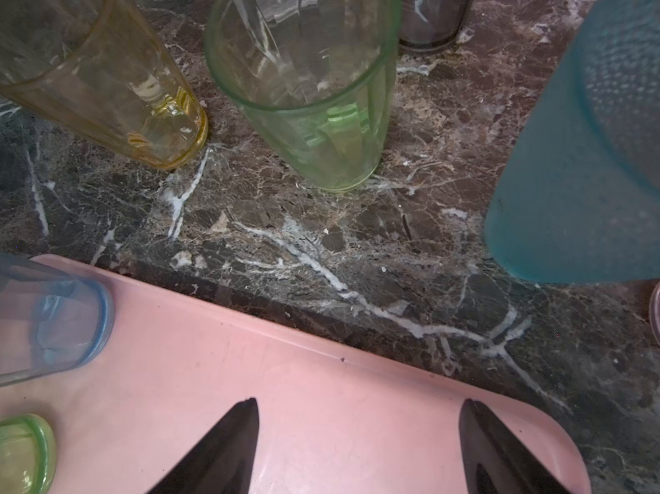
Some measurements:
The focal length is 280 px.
Q: What's the depth of the frosted blue tumbler near (37,315) in this frame?
A: 15.2 centimeters.
Q: what correction lines the end effector up with the salmon-pink tray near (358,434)? horizontal and vertical
A: Slide 0.3 centimeters to the right and 6.9 centimeters down.
Q: How far does the TCP still need to travel forward to reach the level of the salmon-pink tray?
A: About 3.9 centimeters along the axis.
Q: need to line the fingers up with the frosted blue tumbler near (37,315), which way, left or right?
A: That's left.
